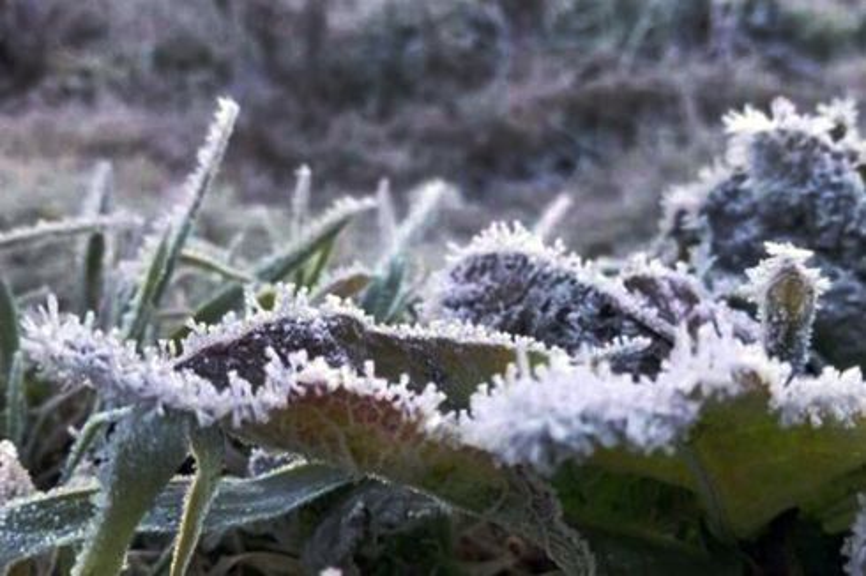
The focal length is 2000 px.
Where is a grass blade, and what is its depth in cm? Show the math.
Position in the image: (179, 225)
Edge pixels: (129, 338), (234, 103)
Span in pixels = √((234 - 129)² + (338 - 103)²) = 257 px
Actual span ≈ 4.2 cm
Distance from the camera = focal length × actual span / span in pixels = 2000 × 4.2 / 257 = 32.7 cm
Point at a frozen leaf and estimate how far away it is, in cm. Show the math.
Position in the image: (352, 345)
Edge pixels: (189, 338), (546, 356)
Span in pixels = √((546 - 189)² + (356 - 338)²) = 357 px
Actual span ≈ 4.1 cm
Distance from the camera = focal length × actual span / span in pixels = 2000 × 4.1 / 357 = 23.0 cm
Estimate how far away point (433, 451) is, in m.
0.213
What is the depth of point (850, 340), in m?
0.289
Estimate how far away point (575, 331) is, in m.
0.264
